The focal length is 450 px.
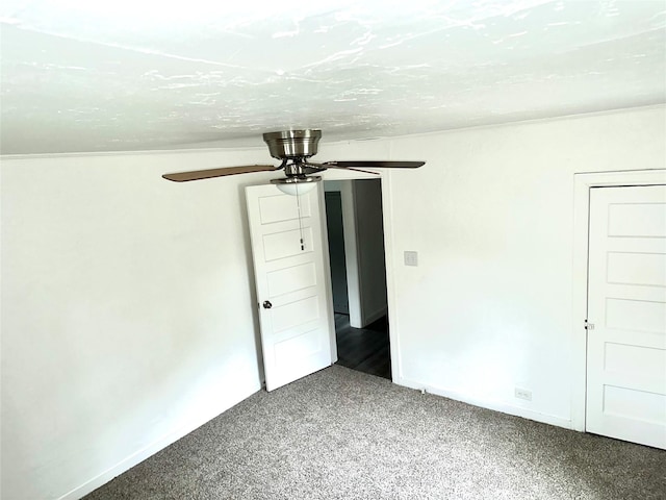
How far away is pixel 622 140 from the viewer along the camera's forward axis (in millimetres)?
2758

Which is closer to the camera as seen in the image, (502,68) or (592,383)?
(502,68)

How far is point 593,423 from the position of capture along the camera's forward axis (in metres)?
3.22

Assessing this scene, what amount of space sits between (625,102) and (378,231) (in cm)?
382

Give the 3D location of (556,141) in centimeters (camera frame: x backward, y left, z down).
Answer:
(-297, -149, -72)

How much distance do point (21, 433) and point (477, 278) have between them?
3208 millimetres

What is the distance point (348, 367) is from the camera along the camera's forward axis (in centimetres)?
457

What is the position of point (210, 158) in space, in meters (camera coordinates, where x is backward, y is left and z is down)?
(-3.62, 0.99, -0.74)

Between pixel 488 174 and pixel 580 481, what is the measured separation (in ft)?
6.86

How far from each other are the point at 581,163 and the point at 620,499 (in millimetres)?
2047

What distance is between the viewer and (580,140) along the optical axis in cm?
289

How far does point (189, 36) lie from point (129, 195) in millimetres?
2697

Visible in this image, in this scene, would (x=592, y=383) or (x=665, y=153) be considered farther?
(x=592, y=383)

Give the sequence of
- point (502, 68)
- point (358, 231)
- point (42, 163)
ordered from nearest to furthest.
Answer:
point (502, 68)
point (42, 163)
point (358, 231)

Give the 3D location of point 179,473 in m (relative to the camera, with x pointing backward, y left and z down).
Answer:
(-3.12, 1.07, 1.56)

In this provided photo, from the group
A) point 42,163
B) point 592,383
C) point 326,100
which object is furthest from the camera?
point 592,383

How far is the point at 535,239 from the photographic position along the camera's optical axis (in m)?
3.18

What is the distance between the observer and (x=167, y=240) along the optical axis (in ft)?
10.9

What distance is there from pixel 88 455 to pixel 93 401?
37cm

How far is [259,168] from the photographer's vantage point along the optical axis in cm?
210

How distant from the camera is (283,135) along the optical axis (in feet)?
6.84

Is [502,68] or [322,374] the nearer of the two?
[502,68]

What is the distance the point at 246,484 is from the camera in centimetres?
296
